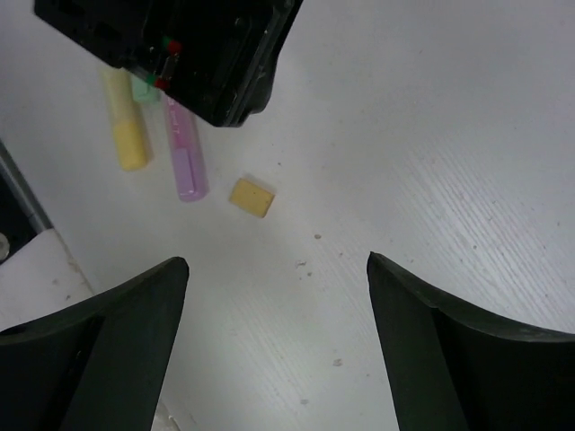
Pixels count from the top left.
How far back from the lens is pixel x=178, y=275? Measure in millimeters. 137
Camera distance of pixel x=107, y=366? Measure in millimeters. 84
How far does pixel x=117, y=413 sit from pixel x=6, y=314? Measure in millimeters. 355
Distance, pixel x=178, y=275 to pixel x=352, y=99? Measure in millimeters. 220
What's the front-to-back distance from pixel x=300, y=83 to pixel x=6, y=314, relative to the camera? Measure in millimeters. 48
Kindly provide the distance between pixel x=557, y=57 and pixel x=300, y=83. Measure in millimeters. 198
